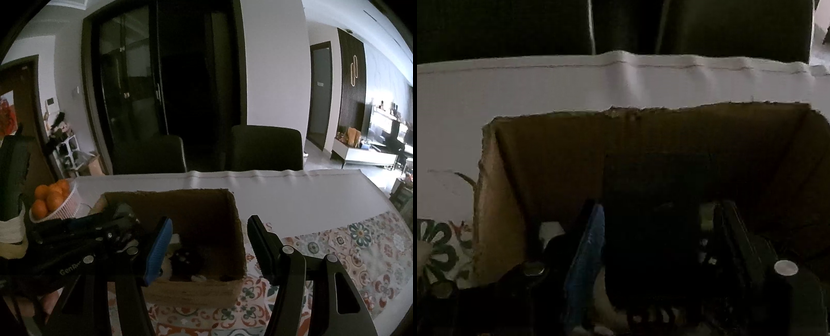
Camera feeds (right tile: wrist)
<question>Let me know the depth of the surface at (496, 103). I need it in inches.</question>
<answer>Its depth is about 15.9 inches.</answer>
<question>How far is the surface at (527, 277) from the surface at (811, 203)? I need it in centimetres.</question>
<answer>About 22.4 centimetres.</answer>
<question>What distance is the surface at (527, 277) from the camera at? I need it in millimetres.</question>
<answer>The depth is 80 millimetres.</answer>
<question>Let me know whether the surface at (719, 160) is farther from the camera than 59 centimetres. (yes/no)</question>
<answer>No</answer>
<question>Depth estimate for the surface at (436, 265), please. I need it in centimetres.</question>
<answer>I'd say 26.1 centimetres.</answer>
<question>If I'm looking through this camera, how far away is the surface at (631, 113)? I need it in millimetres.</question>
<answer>I'd say 190 millimetres.</answer>
